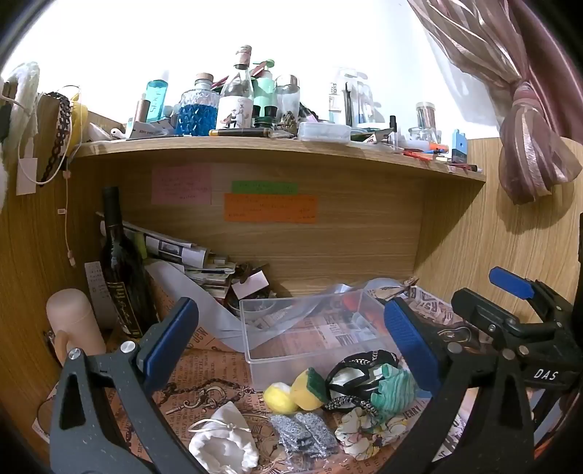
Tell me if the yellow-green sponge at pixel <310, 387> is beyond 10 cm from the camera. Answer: Yes
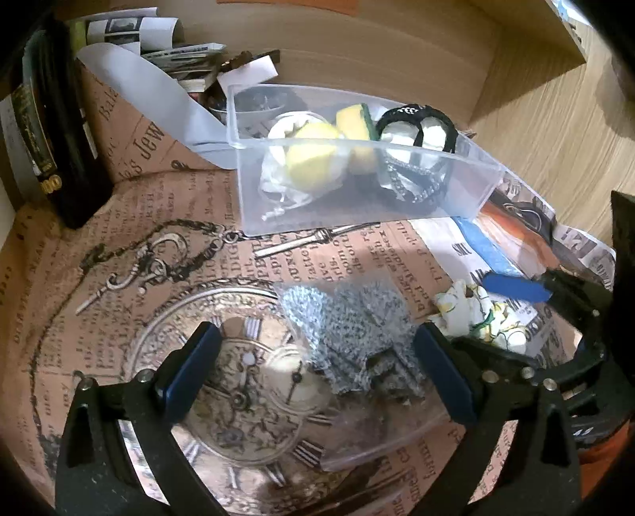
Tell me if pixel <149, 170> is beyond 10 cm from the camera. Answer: Yes
